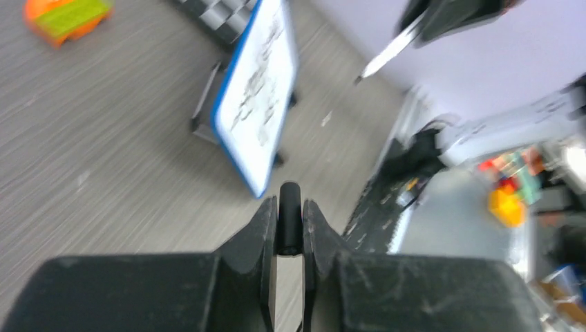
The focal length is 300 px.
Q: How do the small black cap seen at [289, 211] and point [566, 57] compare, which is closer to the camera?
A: small black cap seen at [289, 211]
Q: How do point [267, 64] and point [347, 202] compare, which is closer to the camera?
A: point [267, 64]
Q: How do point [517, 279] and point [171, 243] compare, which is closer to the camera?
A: point [517, 279]
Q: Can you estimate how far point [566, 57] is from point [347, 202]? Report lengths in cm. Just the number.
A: 56.9
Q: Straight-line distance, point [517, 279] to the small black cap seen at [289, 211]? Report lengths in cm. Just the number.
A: 10.4
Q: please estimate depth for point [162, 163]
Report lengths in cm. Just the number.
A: 44.7
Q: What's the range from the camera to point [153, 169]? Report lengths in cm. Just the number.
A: 43.7
